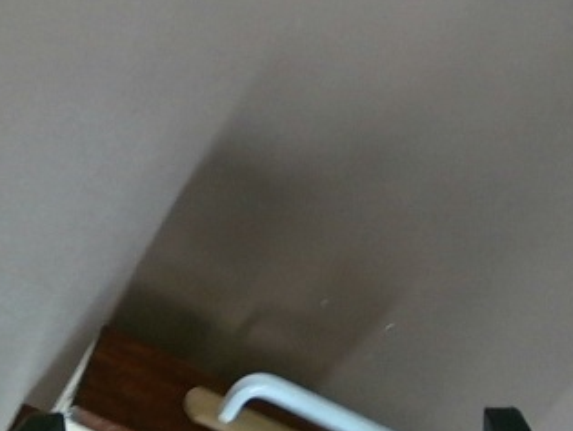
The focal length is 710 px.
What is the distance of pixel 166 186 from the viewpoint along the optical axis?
19.75 inches

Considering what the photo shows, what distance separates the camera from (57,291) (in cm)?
54.1

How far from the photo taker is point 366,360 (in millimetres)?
568

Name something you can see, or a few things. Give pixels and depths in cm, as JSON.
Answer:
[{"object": "handle", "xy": [357, 424], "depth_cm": 41.6}]

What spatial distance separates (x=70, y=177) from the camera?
1.640 ft

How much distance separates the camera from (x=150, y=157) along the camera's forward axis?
0.49 m

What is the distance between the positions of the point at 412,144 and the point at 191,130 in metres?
0.15

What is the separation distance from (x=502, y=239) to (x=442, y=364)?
0.12m

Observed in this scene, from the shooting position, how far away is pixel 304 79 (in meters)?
0.47

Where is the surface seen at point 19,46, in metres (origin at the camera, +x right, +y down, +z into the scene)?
(-0.173, -0.110, 0.459)

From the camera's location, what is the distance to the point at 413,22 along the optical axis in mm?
447

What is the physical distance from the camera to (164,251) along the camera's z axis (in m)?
0.53

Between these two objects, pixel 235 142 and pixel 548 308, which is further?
pixel 548 308

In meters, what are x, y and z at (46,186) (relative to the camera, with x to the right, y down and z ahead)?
(-0.168, -0.021, 0.503)

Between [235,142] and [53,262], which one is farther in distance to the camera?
[53,262]

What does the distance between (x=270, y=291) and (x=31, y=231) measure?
179 millimetres

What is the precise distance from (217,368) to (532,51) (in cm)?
33.7

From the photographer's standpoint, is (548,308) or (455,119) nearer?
(455,119)
